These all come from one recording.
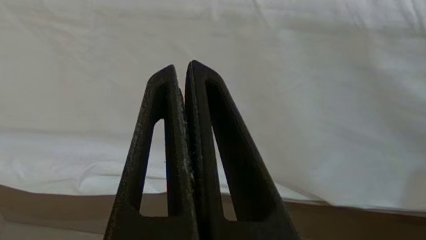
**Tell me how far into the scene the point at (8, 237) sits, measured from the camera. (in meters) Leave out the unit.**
0.763

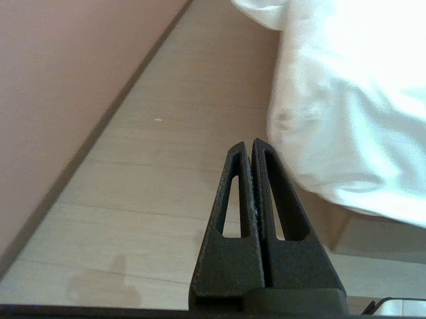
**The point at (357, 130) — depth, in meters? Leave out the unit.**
0.433

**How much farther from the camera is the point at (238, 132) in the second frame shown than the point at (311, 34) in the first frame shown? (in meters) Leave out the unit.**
0.737

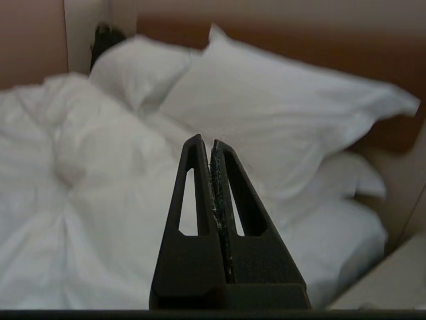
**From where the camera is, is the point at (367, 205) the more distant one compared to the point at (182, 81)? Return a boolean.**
false

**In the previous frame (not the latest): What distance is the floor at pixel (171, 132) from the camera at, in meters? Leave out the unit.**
1.159

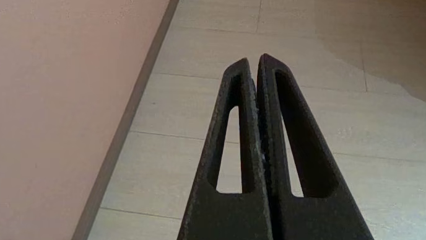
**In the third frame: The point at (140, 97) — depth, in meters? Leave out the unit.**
1.205

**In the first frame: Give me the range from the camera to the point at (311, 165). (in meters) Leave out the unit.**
0.484

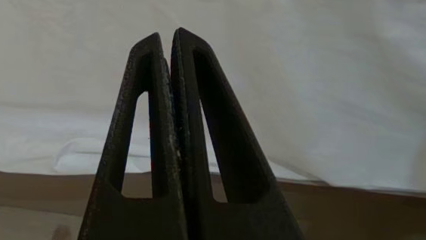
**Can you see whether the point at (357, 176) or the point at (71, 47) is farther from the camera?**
point at (357, 176)

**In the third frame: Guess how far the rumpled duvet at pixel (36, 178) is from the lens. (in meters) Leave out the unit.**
0.792

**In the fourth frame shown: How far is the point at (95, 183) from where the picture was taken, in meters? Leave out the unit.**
0.806

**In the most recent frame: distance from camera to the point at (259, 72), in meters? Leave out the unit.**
0.438

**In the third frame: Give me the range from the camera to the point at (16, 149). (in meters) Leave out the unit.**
0.958

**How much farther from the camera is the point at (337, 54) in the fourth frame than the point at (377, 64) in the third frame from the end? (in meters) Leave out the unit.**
0.331

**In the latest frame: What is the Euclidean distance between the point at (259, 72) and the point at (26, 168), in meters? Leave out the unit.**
0.256

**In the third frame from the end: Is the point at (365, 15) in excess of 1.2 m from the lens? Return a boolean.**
false

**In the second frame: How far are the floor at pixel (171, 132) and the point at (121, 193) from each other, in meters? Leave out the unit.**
0.321

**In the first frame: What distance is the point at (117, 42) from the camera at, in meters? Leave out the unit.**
0.410

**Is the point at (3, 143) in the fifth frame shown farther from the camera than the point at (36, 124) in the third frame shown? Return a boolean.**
false

